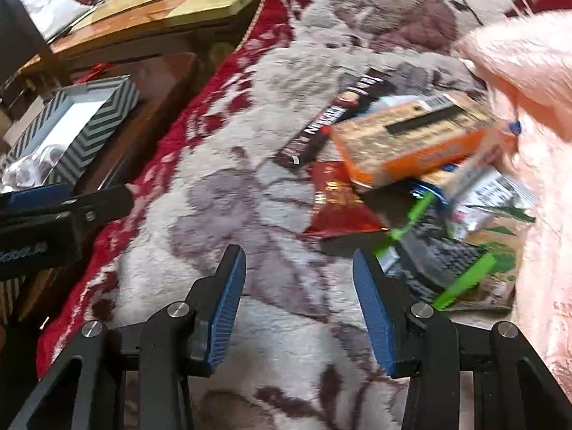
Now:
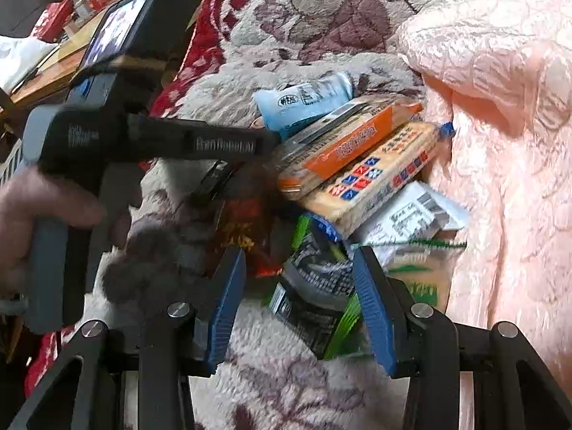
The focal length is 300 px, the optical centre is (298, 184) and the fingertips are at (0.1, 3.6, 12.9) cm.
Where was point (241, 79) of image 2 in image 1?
[319, 56]
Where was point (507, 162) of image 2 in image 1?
[562, 160]
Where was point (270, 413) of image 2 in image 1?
[358, 373]
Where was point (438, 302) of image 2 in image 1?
[516, 265]
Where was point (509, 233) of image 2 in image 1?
[565, 215]
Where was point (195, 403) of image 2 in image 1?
[278, 366]
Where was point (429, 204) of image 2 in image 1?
[505, 185]
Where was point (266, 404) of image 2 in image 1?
[355, 363]
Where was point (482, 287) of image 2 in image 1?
[548, 255]
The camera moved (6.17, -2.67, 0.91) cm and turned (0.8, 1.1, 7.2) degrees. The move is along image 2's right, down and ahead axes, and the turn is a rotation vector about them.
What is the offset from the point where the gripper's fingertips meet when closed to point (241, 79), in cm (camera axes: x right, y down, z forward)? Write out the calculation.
Same point in image 1: (319, 56)
Lens distortion: too large to triangulate
Depth by eye ≈ 31.1 cm
Right of the camera ≈ -6.2 cm
Down from the camera ≈ -11.5 cm
From the fingertips = (right, down, depth) - fingertips = (-6.2, -11.5, 31.1) - (0.1, 3.6, 12.9) = (-6.3, -15.1, 18.2) cm
Is that point where the fingertips would close? no
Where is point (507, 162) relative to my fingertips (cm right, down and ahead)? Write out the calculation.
Same point in image 1: (562, 160)
Lens distortion: too large to triangulate
Depth by eye ≈ 15.4 cm
Right of the camera ≈ 13.1 cm
Down from the camera ≈ -1.3 cm
From the fingertips = (right, down, depth) - fingertips = (13.1, -1.3, 15.4) - (0.1, 3.6, 12.9) = (13.0, -4.9, 2.5) cm
Is that point where the fingertips would close? no
